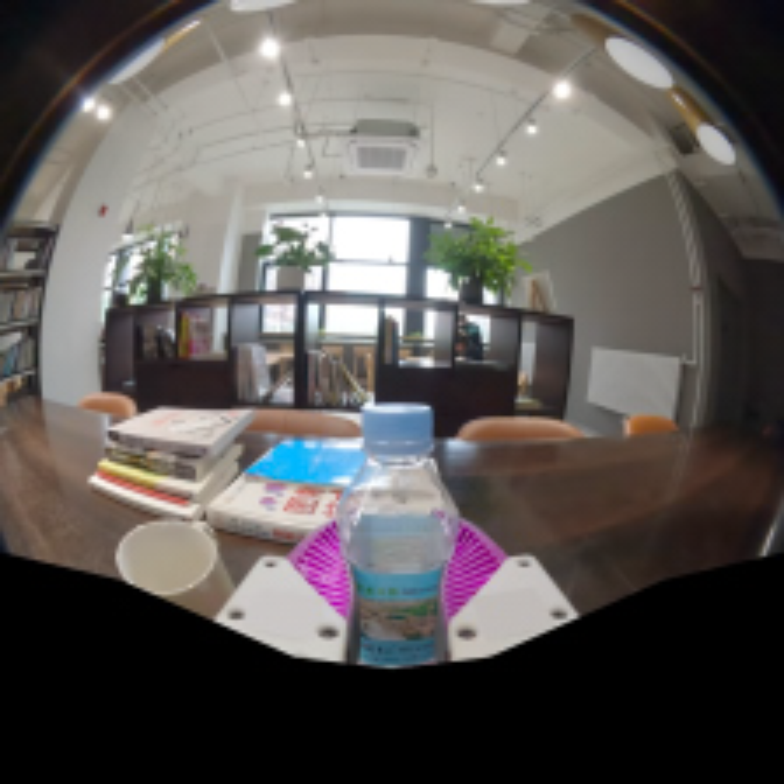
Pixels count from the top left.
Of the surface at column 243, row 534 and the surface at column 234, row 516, the surface at column 243, row 534 is lower.
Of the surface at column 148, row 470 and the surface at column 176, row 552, the surface at column 176, row 552 is higher.
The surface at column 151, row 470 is 40 millimetres above the table.
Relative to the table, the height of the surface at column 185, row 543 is 77 millimetres.
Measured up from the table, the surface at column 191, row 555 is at 67 millimetres.
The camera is 218 millimetres above the table.
